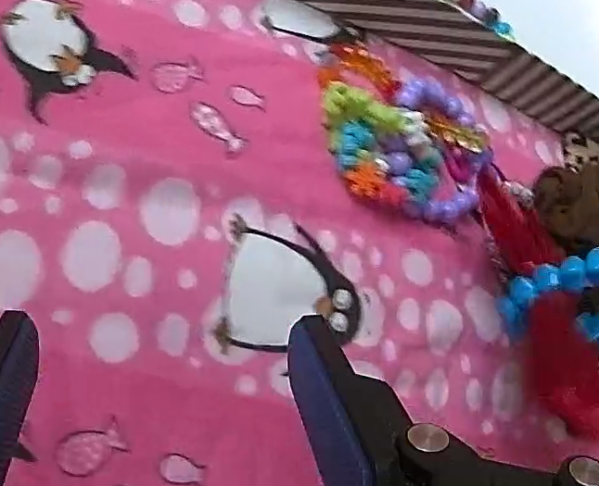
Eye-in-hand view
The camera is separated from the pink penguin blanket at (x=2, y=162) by 157mm.
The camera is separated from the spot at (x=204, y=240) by 181mm.
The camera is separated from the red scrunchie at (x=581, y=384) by 217mm.
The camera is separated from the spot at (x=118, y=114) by 182mm.
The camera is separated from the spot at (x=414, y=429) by 87mm.
